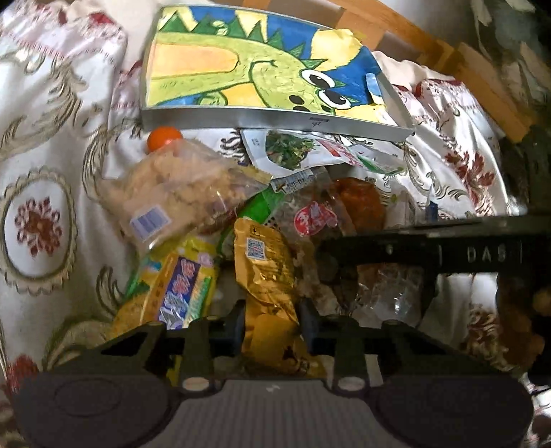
Input: Distance of the point at (x=355, y=351) from the lens? No need to be exact.
Output: 7 cm
Input: Which is nearer in depth, the point at (x=192, y=314) or the point at (x=249, y=55)?
Output: the point at (x=192, y=314)
Input: Please tell me the depth of the point at (x=195, y=370) as seen from the camera. No need to be exact.
Output: 6 cm
